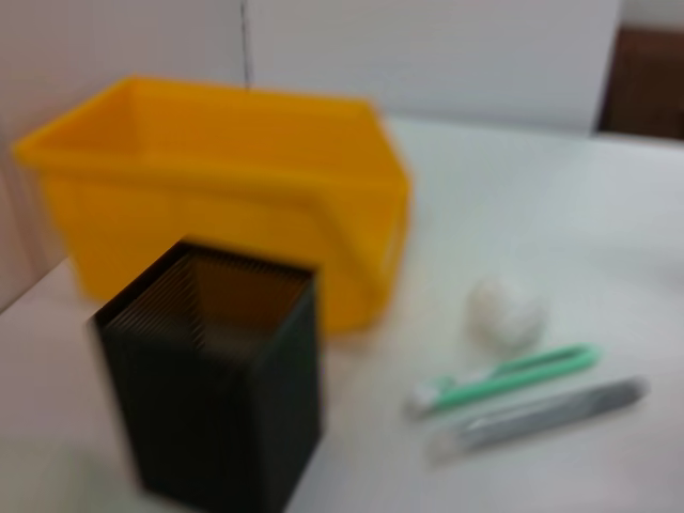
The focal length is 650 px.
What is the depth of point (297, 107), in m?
0.46
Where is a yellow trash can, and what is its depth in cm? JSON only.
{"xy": [231, 187], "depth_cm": 35.5}
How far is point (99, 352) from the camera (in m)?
0.26
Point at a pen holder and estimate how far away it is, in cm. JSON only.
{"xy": [203, 369], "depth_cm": 24.5}
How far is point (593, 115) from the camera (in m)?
0.74
